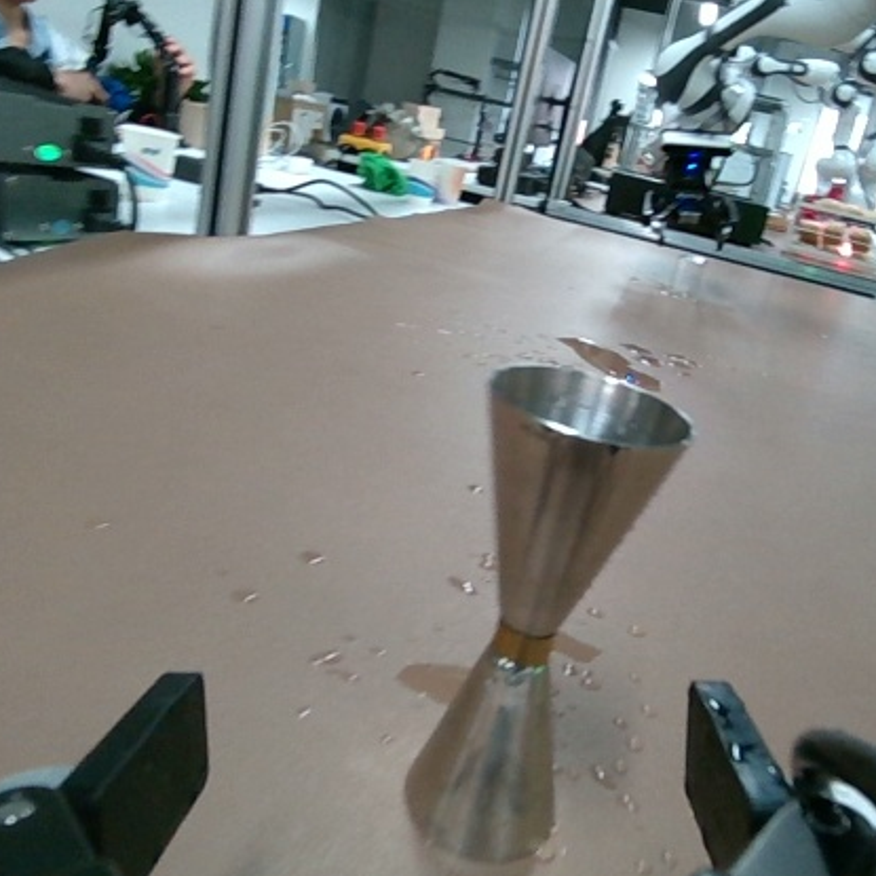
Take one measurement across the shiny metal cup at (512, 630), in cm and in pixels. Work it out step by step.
Physical span ≈ 12.8 cm
Edges: (437, 842), (602, 378)
Span in pixels = sqrt((602 - 437)^2 + (842 - 378)^2) = 492 px
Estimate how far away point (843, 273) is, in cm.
234.9
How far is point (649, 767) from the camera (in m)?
0.250
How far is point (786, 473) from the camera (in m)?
0.541
